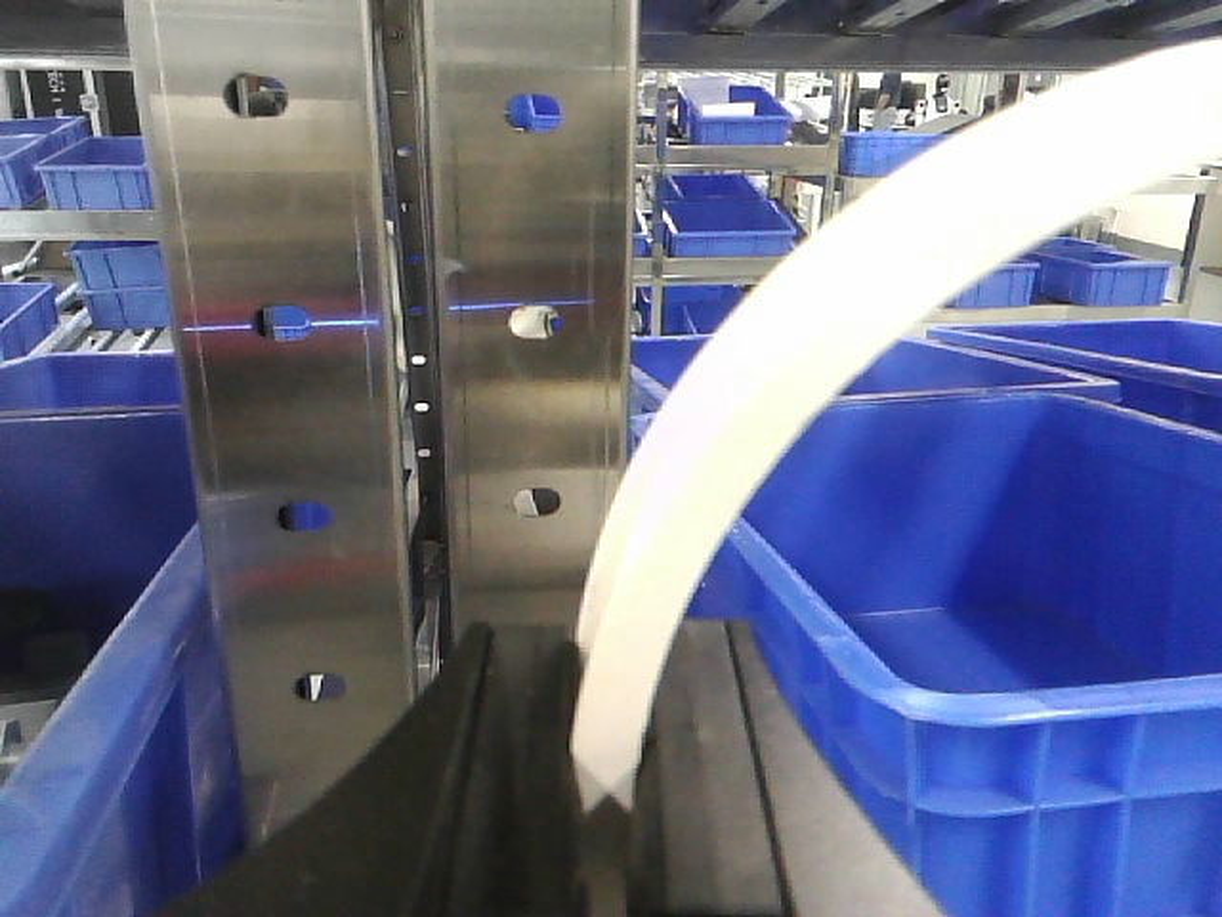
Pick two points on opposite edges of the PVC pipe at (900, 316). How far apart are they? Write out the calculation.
Actual size: about 7.7 cm
Edge pixels: (585, 662), (1137, 57)
Apparent size = sqrt((1137 - 585)^2 + (662 - 57)^2) = 819 px
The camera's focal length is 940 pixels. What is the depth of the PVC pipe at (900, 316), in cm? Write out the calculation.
Distance = focal length * actual size / apparent size = 940 * 7.7 / 819 = 8.8 cm
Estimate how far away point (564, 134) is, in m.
0.21
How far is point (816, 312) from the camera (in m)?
0.09
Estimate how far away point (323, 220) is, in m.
0.20
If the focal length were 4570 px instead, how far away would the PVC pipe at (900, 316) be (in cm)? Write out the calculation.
Distance = focal length * actual size / apparent size = 4570 * 7.7 / 819 = 43.0 cm
